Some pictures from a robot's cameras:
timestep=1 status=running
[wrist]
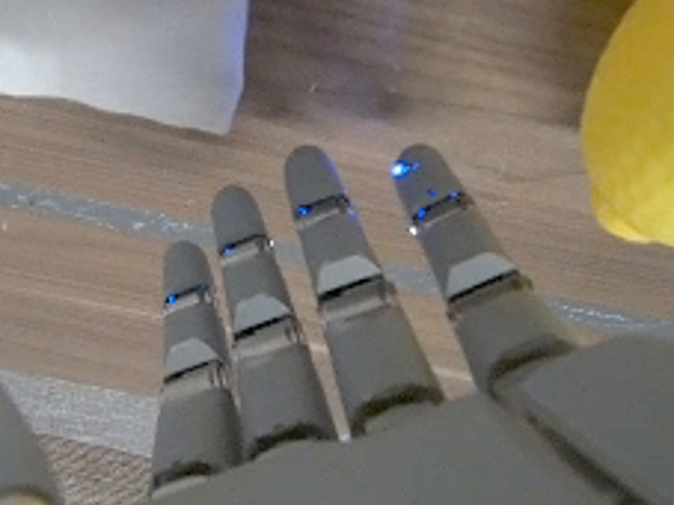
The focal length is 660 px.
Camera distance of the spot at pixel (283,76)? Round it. 19 centimeters
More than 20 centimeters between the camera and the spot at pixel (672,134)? no
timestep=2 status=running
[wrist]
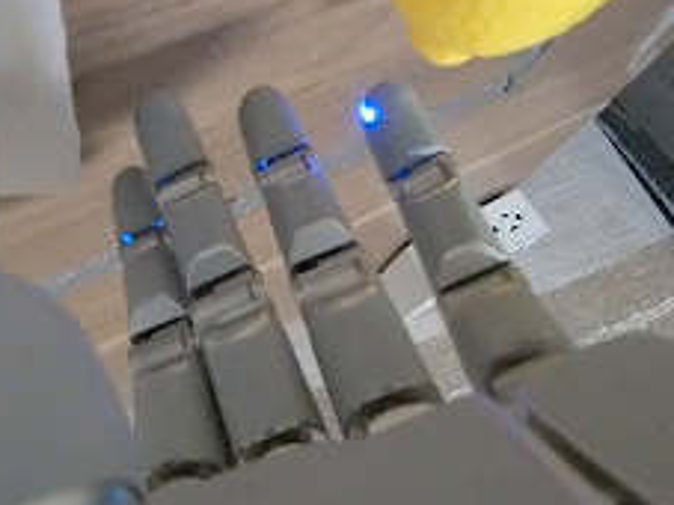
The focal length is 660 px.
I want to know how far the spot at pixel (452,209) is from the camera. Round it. 14 centimeters
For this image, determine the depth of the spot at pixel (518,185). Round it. 67 centimeters
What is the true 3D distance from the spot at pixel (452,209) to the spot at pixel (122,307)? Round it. 21 centimeters
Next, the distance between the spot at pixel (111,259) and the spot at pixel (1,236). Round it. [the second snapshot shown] 7 centimeters
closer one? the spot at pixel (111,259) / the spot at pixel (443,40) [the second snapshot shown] the spot at pixel (443,40)
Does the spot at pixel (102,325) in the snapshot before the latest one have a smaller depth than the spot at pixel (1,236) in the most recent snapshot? no
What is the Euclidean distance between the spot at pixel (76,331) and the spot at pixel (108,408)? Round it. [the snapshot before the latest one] 12 centimeters
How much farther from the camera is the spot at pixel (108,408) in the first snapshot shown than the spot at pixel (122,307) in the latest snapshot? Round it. 17 centimeters
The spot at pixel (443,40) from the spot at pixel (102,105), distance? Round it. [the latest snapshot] 9 centimeters
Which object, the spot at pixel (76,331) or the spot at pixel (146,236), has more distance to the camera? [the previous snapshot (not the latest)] the spot at pixel (76,331)
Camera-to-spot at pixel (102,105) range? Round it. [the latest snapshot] 17 centimeters
